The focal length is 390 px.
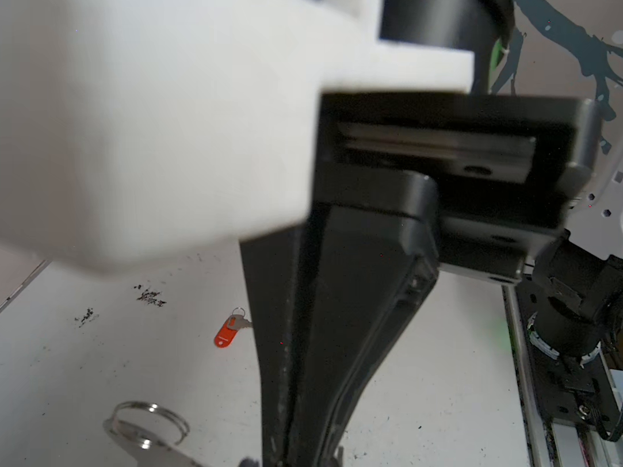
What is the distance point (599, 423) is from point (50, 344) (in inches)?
25.66

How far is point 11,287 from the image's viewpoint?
1.993ft

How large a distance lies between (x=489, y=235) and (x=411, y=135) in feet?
0.116

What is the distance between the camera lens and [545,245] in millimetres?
103

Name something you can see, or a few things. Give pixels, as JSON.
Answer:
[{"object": "keyring", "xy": [140, 441]}, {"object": "red-tagged key", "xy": [226, 332]}]

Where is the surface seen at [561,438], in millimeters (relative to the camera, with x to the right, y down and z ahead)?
(247, 192, 397)

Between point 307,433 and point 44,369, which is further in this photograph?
point 44,369

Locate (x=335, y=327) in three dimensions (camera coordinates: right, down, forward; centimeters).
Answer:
(0.5, 2.1, 9.2)

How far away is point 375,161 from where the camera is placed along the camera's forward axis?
0.099 metres

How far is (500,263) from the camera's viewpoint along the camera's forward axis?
11.9 centimetres

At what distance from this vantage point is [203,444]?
1.305 ft

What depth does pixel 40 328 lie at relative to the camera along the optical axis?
0.526 m

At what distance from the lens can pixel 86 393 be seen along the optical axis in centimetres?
44.7

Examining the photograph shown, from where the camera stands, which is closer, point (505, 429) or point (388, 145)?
point (388, 145)

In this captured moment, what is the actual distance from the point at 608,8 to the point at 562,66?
0.239 feet

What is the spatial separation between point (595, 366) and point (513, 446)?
0.138 metres

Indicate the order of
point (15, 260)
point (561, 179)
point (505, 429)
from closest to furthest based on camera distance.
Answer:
1. point (561, 179)
2. point (505, 429)
3. point (15, 260)

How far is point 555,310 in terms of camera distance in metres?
0.429
